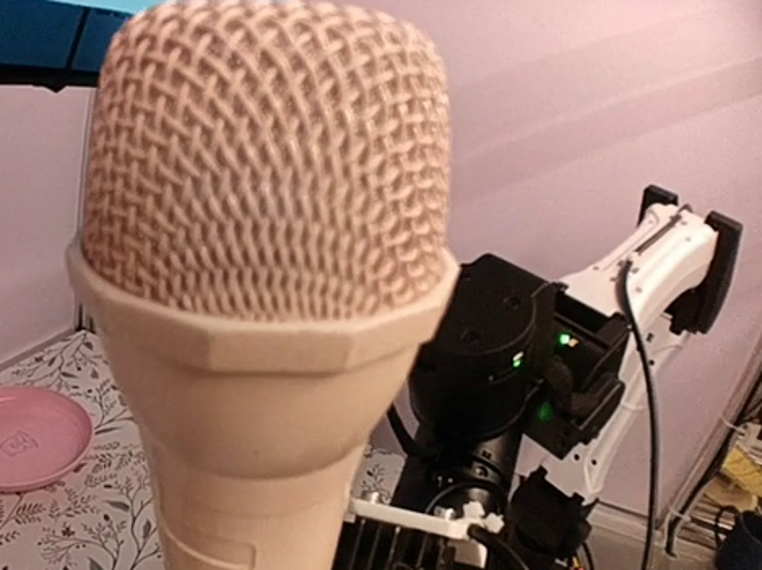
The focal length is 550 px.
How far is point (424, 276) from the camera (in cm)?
5.4
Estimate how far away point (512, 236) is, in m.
0.655
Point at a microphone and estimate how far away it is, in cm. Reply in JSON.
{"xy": [264, 267], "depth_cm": 4.7}
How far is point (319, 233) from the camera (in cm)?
4.7
